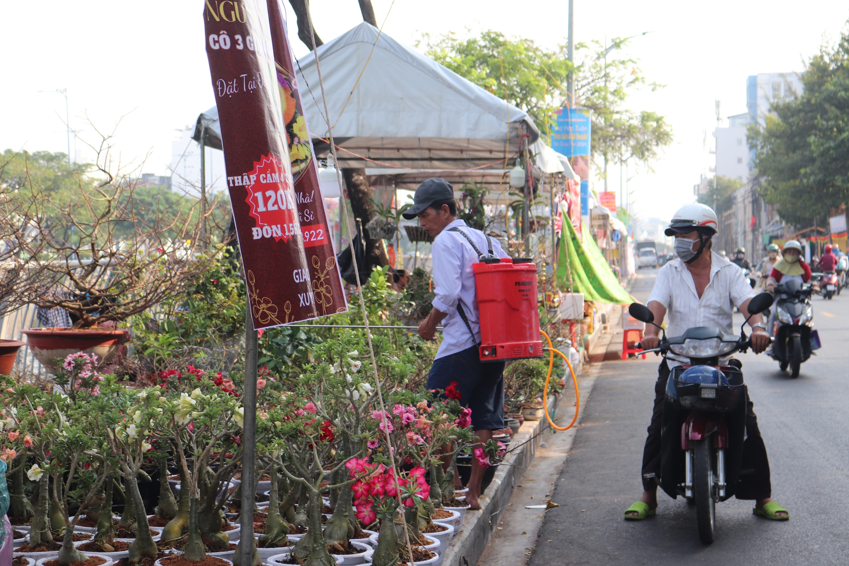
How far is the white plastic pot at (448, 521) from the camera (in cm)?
385.2
